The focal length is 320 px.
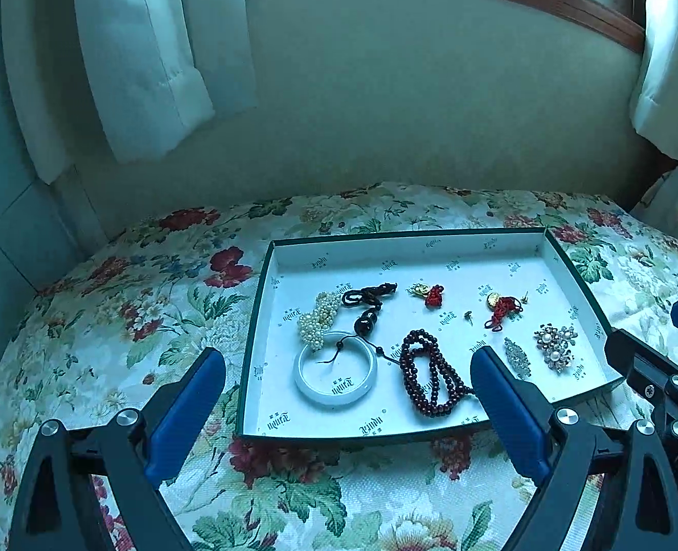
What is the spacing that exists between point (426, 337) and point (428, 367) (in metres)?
0.026

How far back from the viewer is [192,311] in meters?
0.320

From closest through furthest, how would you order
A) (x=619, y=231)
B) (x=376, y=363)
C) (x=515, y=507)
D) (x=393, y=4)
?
(x=515, y=507), (x=376, y=363), (x=393, y=4), (x=619, y=231)

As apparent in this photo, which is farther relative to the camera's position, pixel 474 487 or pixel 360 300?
pixel 360 300

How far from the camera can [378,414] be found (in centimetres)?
22.9

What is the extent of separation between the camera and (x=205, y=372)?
0.337 feet

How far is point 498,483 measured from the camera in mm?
175

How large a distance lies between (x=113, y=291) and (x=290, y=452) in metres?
0.326

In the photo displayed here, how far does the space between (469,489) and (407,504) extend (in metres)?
0.047

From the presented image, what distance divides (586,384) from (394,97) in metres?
0.485

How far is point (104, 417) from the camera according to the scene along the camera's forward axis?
224 mm

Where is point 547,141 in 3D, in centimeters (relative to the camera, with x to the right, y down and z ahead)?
(42.4, -27.0, 49.7)

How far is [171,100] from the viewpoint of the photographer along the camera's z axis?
0.276 meters

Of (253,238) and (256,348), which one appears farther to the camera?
(253,238)

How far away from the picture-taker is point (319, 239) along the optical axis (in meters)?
0.338

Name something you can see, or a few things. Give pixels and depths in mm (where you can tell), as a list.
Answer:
- floral cloth (339, 508): 178 mm
- black cord pendant (371, 299)
- white bangle (336, 375)

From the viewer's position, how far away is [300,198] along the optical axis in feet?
1.655

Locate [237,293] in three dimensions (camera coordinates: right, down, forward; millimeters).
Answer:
(-112, 20, 335)
